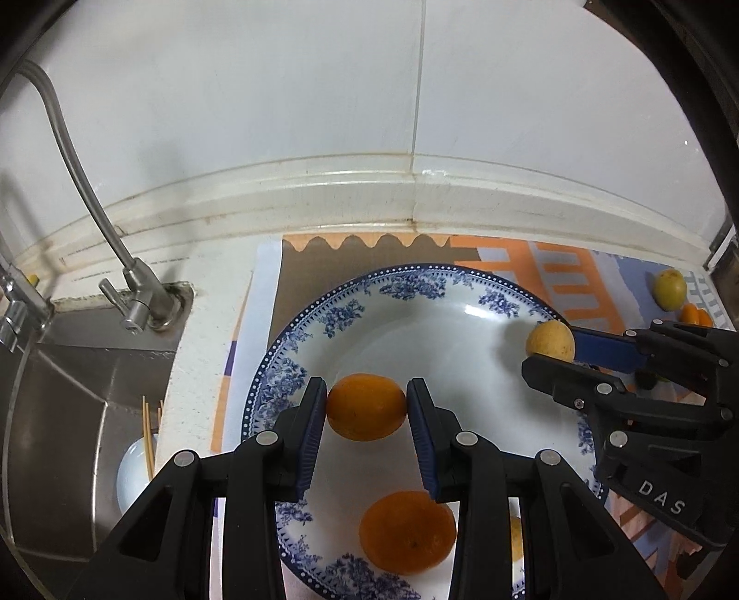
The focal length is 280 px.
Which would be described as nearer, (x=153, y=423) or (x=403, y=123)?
(x=153, y=423)

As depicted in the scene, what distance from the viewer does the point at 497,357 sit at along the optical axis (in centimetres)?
16.1

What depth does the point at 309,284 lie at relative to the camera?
0.647 ft

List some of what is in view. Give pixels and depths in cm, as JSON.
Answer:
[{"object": "plate", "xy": [277, 351], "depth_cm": 15.4}, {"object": "small orange fruit", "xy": [366, 406], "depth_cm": 10.9}]

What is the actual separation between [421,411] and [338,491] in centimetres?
6.7

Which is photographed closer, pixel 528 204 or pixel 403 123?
pixel 403 123

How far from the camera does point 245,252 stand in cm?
22.1

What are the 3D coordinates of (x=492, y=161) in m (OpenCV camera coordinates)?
(0.110, -0.134, 0.205)

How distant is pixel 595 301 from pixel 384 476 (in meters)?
0.228

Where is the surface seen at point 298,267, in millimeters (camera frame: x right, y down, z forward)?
(-51, -34, 205)

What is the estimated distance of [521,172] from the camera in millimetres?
211

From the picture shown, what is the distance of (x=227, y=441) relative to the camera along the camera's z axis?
13.6cm

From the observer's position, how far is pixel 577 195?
220 millimetres

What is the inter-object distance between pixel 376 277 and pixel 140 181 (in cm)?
24.5

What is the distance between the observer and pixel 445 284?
187 millimetres

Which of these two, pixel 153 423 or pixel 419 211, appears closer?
pixel 153 423

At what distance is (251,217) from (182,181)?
80mm

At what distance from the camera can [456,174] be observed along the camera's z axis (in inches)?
8.50
